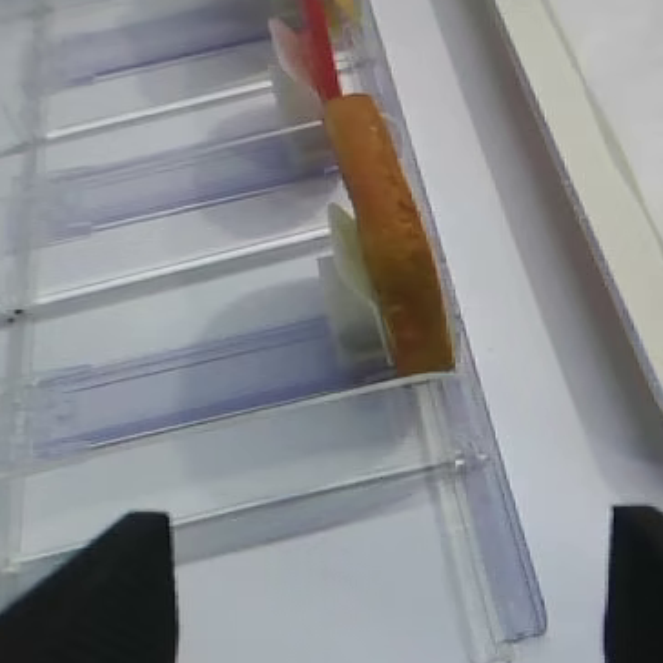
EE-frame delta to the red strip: 2.3 centimeters to the left / 5.0 centimeters up / 26.4 centimeters forward
